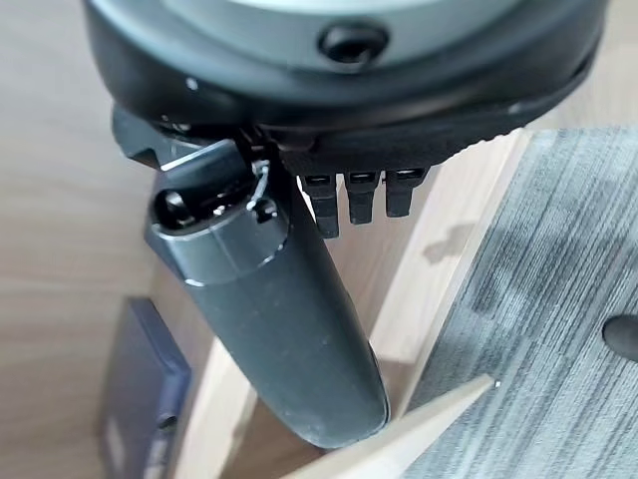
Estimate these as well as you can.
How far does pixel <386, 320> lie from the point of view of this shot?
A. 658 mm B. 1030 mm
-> A
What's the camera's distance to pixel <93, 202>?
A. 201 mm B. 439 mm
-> B
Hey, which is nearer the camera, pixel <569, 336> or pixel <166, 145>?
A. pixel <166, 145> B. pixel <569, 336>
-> A
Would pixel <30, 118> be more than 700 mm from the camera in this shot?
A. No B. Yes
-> A
